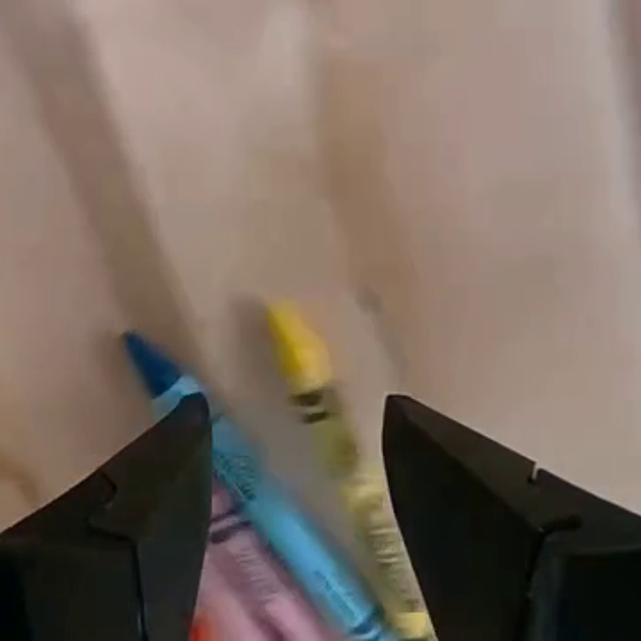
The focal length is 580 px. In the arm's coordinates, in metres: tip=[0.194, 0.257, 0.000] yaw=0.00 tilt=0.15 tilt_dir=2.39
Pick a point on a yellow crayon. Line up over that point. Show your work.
Yellow crayon: at (305, 364)
Where the gripper would land: (308, 399)
Offset right in the image: about -0.001 m
Offset up in the image: about 0.008 m
Image right, in the arm's axes = (cos(yaw), sin(yaw)) = (cos(0.00), sin(0.00)) = (1.000, 0.000)
Image up, in the arm's axes = (-sin(yaw), cos(yaw)) = (0.000, 1.000)
Move = offset right * image right + offset up * image up = -0.001 * (1.000, 0.000) + 0.008 * (0.000, 1.000) = (-0.001, 0.008) m
New position = tip + move = (0.194, 0.257) + (-0.001, 0.008) = (0.193, 0.265) m
Length of the move = sqrt((-0.001)^2 + 0.008^2) = 0.008 m
Already lined up (within 0.02 m)? 0.008 < 0.02, so yes
